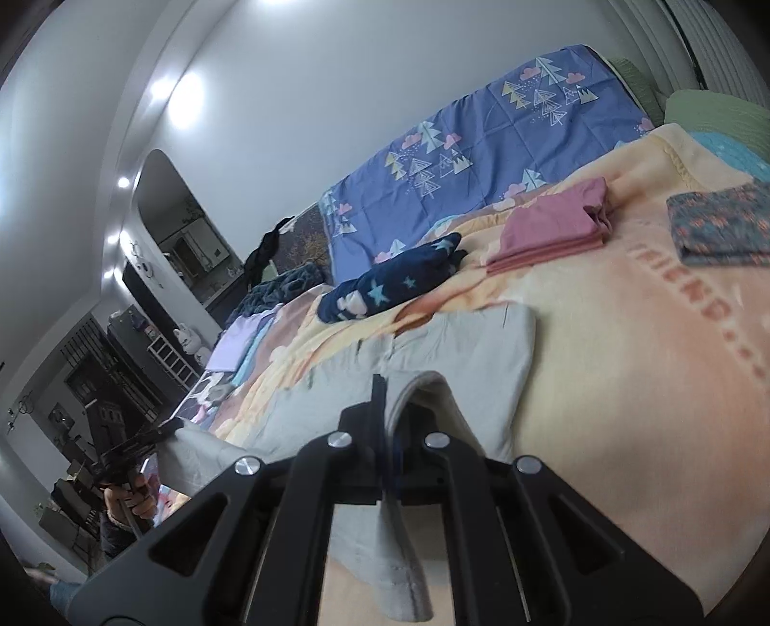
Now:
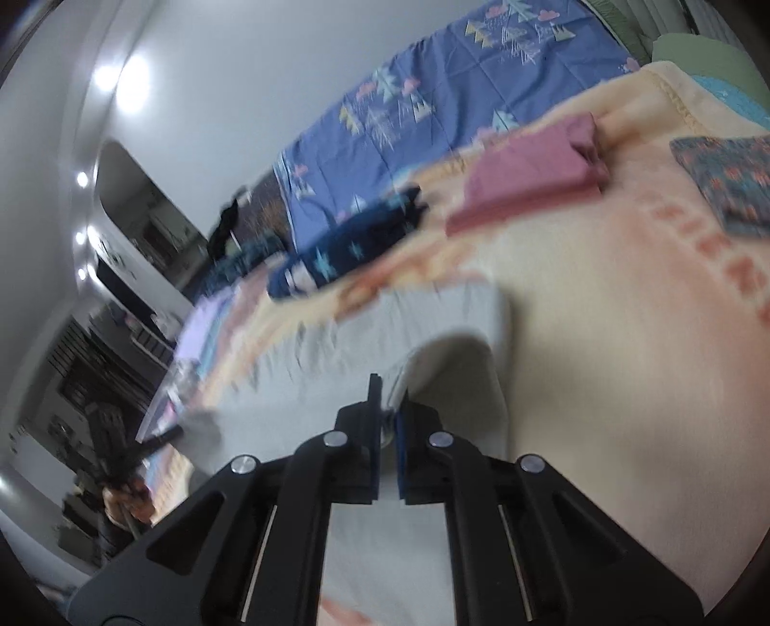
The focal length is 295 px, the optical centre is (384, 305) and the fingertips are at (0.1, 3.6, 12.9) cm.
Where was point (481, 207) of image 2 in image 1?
[513, 254]
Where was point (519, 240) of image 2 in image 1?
[542, 277]
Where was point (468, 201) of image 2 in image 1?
[504, 249]
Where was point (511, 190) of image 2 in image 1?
[537, 242]
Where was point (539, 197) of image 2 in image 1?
[559, 248]
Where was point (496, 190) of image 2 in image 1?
[526, 241]
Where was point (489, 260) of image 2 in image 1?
[520, 291]
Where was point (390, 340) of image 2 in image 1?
[443, 348]
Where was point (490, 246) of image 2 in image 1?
[521, 281]
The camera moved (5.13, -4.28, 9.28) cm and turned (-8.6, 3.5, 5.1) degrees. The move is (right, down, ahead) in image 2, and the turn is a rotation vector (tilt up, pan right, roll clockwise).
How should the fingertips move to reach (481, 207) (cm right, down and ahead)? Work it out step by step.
Match in image 1: (513, 254)
Lens distortion: too large to triangulate
Depth ≈ 30.2 cm
Right of the camera ≈ 10.7 cm
Down from the camera ≈ -10.9 cm
Offset = (right, down, depth) - fingertips = (10.7, -10.9, 30.2) - (0.1, 3.6, 12.9) = (10.6, -14.5, 17.3) cm
Between the fingers? no
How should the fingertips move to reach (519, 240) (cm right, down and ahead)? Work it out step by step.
Match in image 1: (542, 277)
Lens distortion: noticeable, but triangulation still works here
Corrected for the turn = (542, 277) rotated by (8.6, -3.5, -5.1) degrees = (519, 220)
Parallax in y = 220 - 240 = -20 px
Pixels from centre = 220 - 305 = -85 px
Depth = (focal length × move down - pixels from centre × move ahead) / parallax = (295 × (-4.28) - (-85) × 9.28) / (-20) = (-1262.6 - (-788.8)) / (-20) = -473.8 / (-20) = 23.7 cm
Right of the camera ≈ 12.1 cm
Down from the camera ≈ -5.7 cm
Offset = (right, down, depth) - fingertips = (12.1, -5.7, 23.7) - (0.1, 3.6, 12.9) = (12.0, -9.3, 10.8) cm
Between the fingers? no
